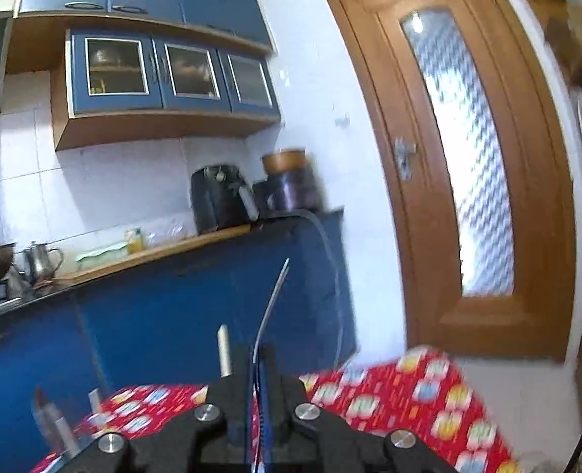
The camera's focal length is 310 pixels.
The spot at column 390, row 373 vs the spot at column 121, row 371: is the first one nearer the camera?
Yes
Is it the case that the spot at column 283, row 93 is closer to the camera than the spot at column 167, row 370?
No
How much is the distance from the spot at column 283, row 93 to the spot at column 167, row 370? In centimetres, please.
147.3
Could you estimate how far the spot at column 379, row 37 is from the camera? In centimetres, please.
121.6
